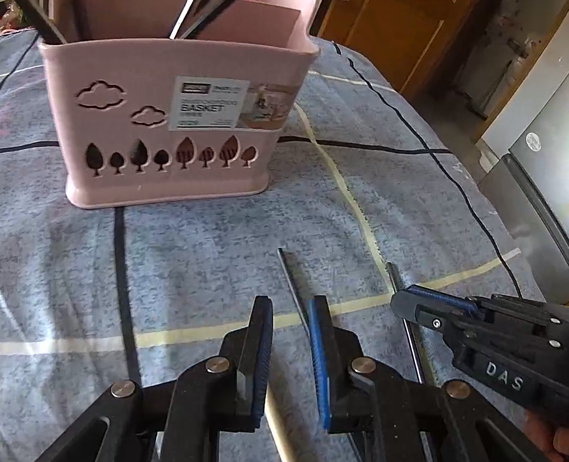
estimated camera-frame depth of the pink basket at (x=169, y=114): 5.8 inches.
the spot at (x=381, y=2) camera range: 43.2 inches.
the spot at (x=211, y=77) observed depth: 5.4 inches.
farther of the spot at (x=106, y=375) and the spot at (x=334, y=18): The spot at (x=334, y=18).
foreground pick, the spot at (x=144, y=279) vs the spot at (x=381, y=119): The spot at (x=144, y=279).
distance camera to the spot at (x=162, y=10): 5.1 inches.
